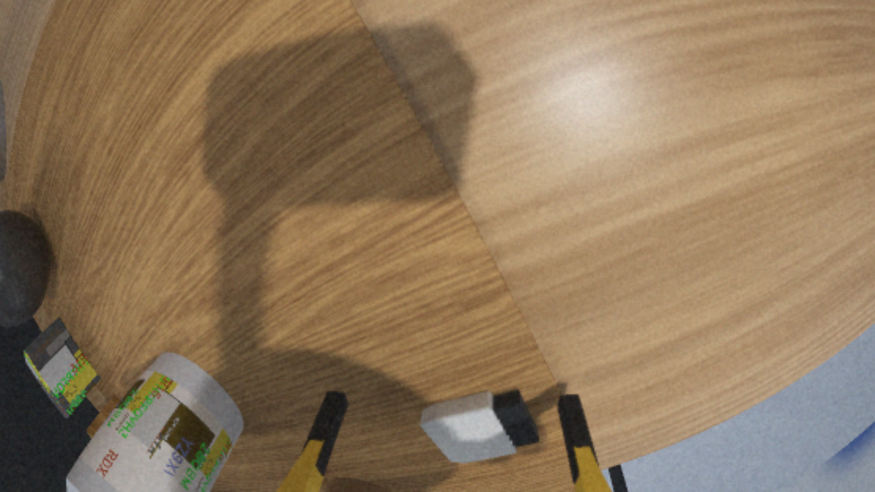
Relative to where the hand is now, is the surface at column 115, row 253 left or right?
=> Left
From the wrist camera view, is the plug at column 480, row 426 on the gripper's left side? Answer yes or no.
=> No
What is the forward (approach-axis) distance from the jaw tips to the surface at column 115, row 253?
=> Approx. 0.3 in
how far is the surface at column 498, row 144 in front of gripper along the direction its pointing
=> Approx. 0.3 in
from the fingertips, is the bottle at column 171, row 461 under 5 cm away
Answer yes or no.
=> No
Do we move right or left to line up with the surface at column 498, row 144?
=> Right
